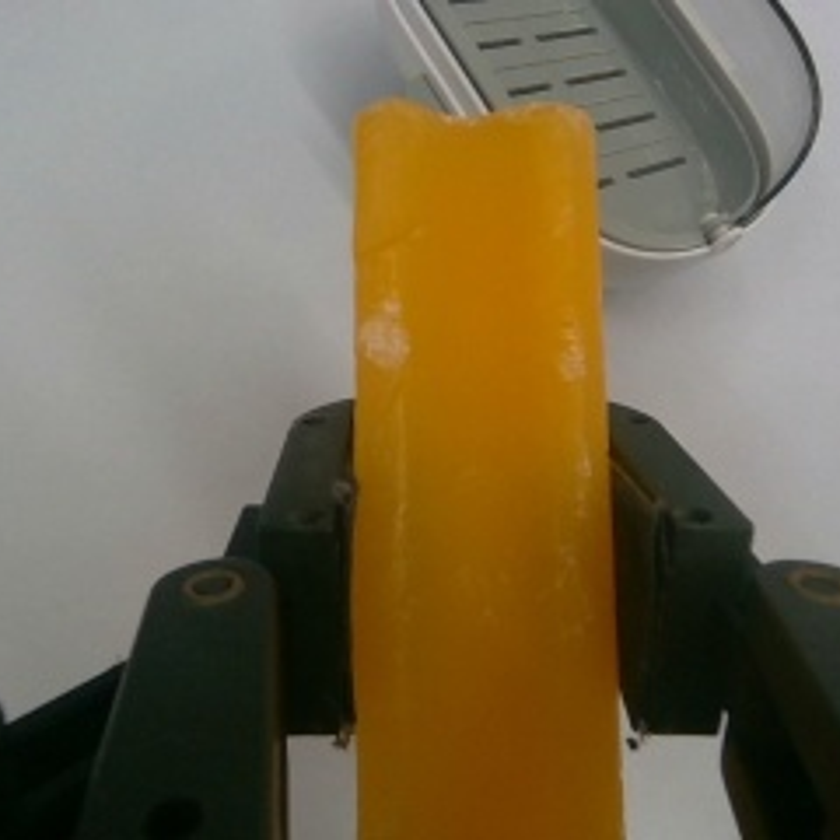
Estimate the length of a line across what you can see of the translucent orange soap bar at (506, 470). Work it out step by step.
True size ≈ 2.9 cm
Edge pixels: (354, 476), (610, 466)
Apparent size = sqrt((610 - 354)^2 + (476 - 466)^2) = 256 px
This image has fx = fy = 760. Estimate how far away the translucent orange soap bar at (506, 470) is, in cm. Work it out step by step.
Distance from the camera = focal length * true size / apparent size = 760 * 2.9 / 256 = 8.6 cm
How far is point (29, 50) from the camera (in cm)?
23.7
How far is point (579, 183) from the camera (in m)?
0.09
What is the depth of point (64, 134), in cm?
23.1
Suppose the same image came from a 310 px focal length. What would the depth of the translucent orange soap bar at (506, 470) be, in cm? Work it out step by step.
Distance from the camera = focal length * true size / apparent size = 310 * 2.9 / 256 = 3.5 cm
